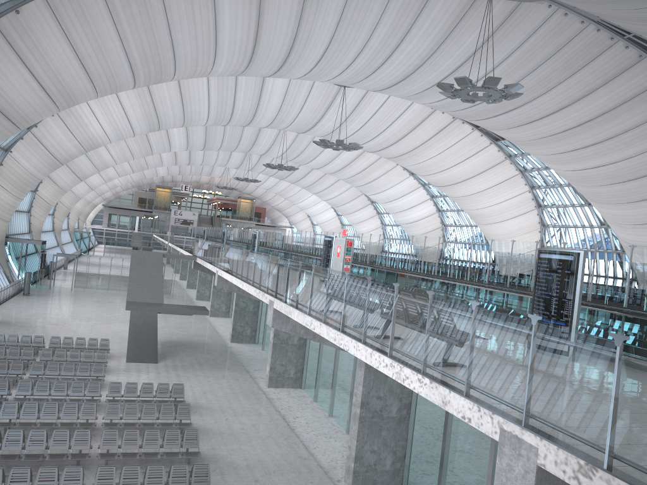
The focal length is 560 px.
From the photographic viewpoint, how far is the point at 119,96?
41230 mm

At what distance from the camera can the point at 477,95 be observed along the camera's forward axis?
2659 cm

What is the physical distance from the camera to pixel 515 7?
27912 mm

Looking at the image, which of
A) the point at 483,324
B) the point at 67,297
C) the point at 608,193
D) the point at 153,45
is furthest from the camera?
the point at 67,297

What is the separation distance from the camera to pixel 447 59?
31.3m

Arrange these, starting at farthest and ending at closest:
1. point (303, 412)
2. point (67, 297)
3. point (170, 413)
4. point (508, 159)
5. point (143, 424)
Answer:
point (508, 159) > point (67, 297) > point (303, 412) > point (170, 413) > point (143, 424)

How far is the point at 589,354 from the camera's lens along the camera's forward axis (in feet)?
15.0

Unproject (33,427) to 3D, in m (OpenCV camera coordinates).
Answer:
(-8.78, 5.60, 16.98)

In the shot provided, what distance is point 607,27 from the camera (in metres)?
28.7

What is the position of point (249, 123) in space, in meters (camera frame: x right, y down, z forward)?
(-6.66, -10.69, 50.29)

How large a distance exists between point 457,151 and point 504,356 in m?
48.0

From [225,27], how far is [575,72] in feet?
63.9

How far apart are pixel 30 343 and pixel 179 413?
12044 mm

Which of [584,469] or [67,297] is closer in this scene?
[584,469]

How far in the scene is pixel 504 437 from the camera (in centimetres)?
547

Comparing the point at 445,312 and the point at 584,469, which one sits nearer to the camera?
the point at 584,469

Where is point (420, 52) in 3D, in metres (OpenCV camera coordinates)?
(5.31, -10.43, 30.69)

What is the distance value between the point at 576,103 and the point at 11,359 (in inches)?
1299

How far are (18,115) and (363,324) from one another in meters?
24.8

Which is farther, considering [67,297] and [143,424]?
[67,297]

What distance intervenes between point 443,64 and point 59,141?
28996mm

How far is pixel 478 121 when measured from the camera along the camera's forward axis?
39599mm

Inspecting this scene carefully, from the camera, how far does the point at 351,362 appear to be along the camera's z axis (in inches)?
799
